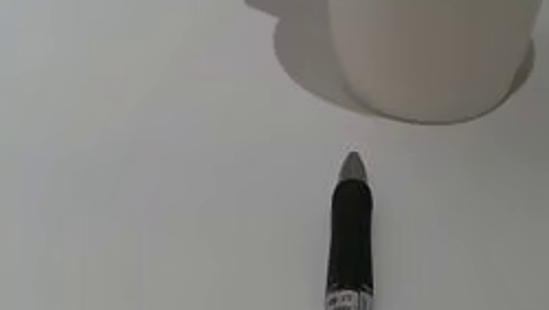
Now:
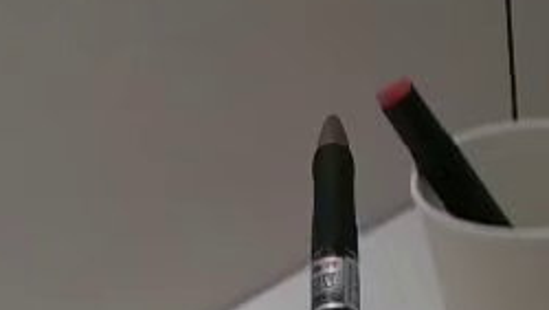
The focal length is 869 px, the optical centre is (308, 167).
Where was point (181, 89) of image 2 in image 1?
out of view
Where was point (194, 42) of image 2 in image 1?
out of view
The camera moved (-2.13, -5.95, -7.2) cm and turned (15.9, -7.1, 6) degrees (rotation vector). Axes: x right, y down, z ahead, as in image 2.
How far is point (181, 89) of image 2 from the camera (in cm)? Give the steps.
Same point in image 1: out of view, so can't triangulate
Estimated depth ≈ 41.1 cm
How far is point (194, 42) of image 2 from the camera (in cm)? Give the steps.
Same point in image 1: out of view, so can't triangulate
Estimated depth ≈ 40.9 cm
